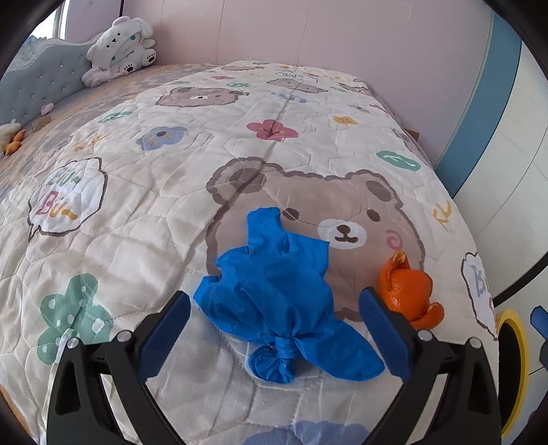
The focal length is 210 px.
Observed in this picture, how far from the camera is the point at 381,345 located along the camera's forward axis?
0.255ft

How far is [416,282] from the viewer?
0.409 feet

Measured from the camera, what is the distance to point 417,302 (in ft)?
0.390

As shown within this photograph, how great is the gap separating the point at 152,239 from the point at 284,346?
130 mm

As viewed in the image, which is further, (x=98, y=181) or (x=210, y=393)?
(x=98, y=181)

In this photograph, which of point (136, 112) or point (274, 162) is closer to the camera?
point (274, 162)

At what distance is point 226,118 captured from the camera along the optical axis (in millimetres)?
326

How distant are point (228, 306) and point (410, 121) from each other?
5.253ft

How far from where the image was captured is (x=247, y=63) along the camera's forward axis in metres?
0.971

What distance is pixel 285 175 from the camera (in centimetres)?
22.9

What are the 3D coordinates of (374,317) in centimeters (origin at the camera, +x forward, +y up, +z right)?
(9.0, -4.2, 5.0)

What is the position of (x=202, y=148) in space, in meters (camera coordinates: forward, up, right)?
(0.248, 0.111, -0.094)

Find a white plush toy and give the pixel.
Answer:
(120, 48)

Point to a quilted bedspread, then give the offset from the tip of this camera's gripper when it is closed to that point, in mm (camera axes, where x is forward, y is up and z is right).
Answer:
(144, 223), offset (31, 43, -115)

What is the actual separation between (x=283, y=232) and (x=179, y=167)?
0.151m

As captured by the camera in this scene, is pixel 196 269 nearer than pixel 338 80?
Yes

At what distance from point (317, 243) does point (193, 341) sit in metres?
0.104

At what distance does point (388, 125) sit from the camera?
0.477 meters

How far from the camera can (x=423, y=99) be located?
922 mm

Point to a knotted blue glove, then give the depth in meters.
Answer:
(274, 291), 0.109 meters
